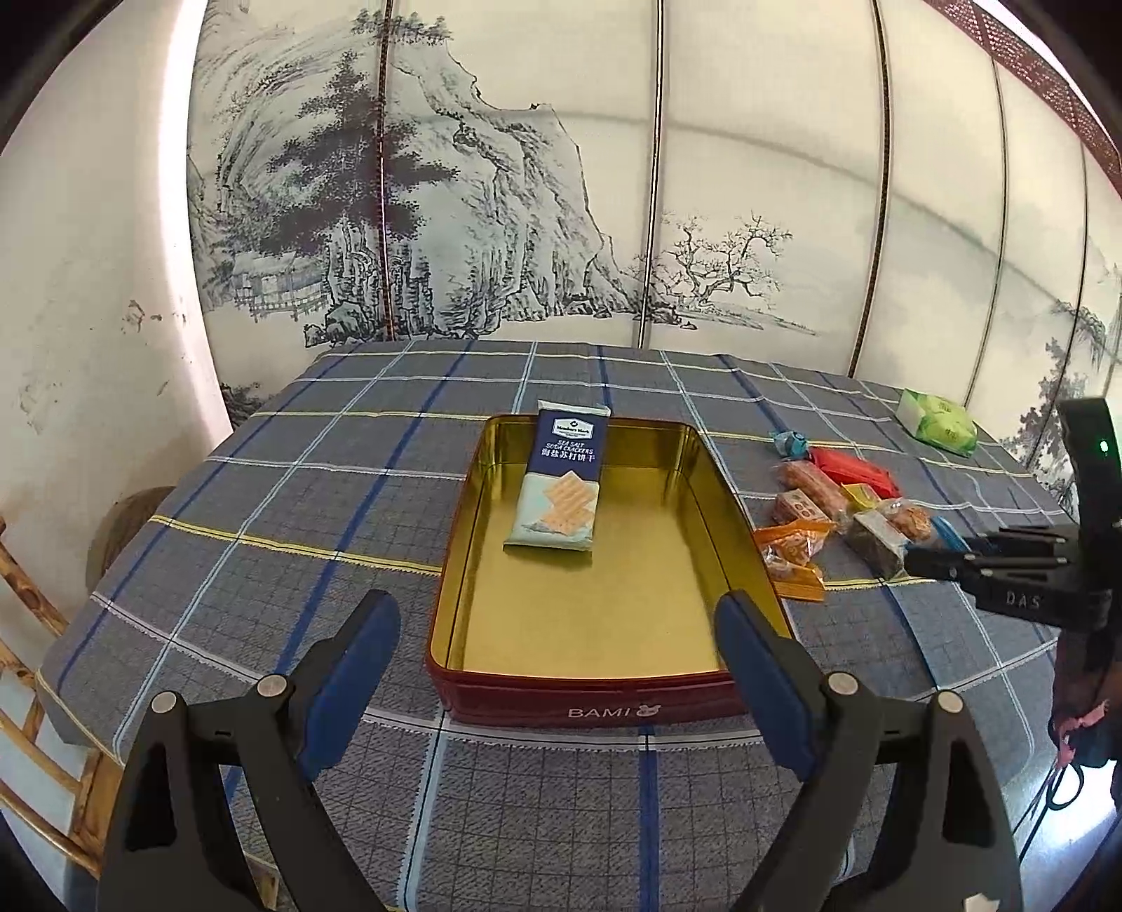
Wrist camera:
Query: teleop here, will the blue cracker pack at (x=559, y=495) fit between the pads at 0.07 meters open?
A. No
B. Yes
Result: B.
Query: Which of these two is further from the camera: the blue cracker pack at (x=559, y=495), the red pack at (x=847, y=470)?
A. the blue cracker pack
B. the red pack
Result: B.
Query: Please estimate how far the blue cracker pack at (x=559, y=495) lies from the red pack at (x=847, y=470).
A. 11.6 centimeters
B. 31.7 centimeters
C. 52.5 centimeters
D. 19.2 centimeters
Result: B.
